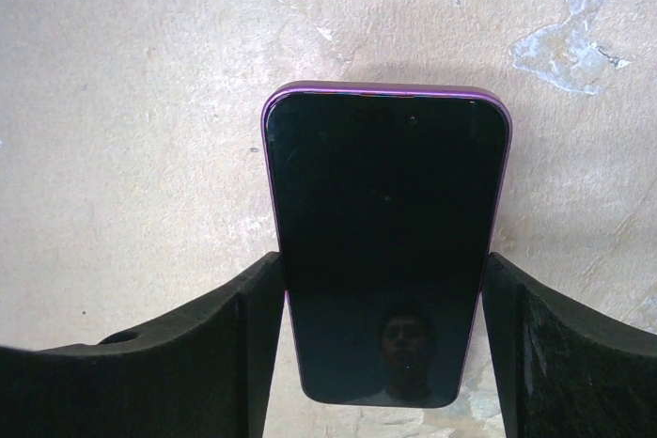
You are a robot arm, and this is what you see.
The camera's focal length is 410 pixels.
### Edge to edge, how wide is the purple-edged phone?
2.7 inches

